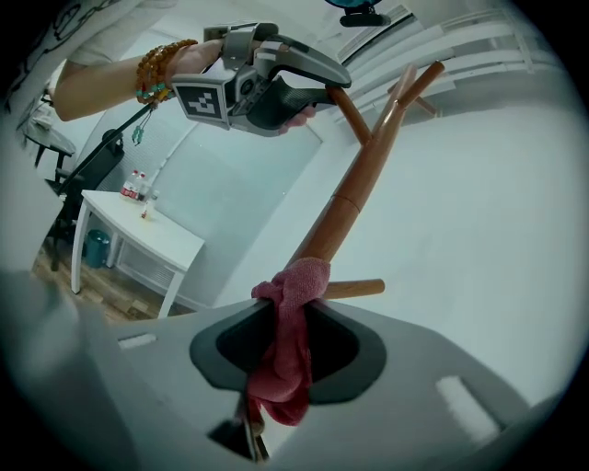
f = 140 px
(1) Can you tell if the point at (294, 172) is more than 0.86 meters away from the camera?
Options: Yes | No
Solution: Yes
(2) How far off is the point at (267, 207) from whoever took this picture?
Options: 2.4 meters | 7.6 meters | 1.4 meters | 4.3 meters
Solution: 1.4 meters
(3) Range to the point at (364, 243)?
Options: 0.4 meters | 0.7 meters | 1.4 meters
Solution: 0.7 meters
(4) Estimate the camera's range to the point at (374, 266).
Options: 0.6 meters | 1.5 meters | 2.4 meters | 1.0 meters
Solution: 0.6 meters
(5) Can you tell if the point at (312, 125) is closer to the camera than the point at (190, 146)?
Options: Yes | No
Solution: No
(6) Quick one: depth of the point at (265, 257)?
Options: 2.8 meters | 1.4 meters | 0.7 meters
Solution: 1.4 meters
